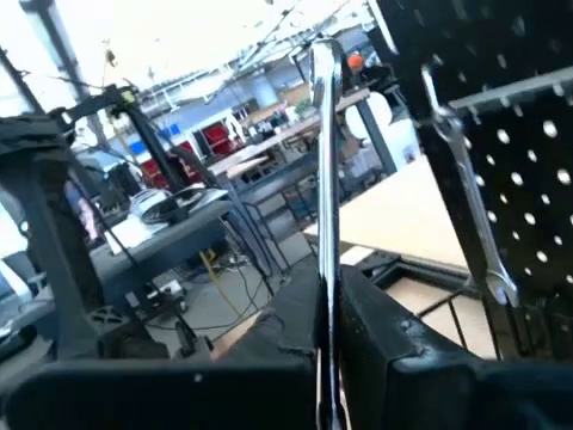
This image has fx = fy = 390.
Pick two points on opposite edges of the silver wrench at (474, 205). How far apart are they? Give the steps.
Physical size ≈ 16.8 cm
Edges: (427, 65), (507, 303)
Size in pixels = √((507 - 427)² + (303 - 65)²) = 251 px
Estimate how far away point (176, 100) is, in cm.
395.3
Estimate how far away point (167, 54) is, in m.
3.826
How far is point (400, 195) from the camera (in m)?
0.963
